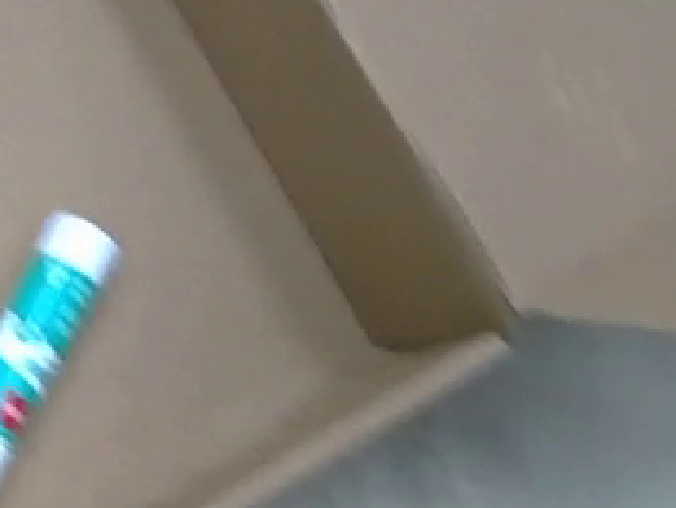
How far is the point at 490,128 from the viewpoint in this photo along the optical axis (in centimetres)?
29.4

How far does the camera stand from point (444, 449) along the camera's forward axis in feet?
1.085

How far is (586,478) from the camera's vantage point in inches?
13.56

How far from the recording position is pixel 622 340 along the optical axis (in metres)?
0.359

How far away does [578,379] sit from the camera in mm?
351

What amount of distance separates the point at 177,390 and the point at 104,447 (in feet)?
0.084

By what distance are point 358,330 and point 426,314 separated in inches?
1.22

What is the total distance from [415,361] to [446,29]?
82mm

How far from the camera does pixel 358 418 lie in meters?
0.259

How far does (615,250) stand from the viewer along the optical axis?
0.983ft

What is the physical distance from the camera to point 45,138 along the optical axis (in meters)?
0.307

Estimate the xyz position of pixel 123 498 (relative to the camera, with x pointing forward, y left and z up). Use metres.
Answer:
(0.292, 0.057, -0.065)

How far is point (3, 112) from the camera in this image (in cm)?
30.5

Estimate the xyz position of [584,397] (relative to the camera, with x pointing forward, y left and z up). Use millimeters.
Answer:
(350, -69, -43)

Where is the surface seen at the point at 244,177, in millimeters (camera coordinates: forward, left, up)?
(326, 28, 21)
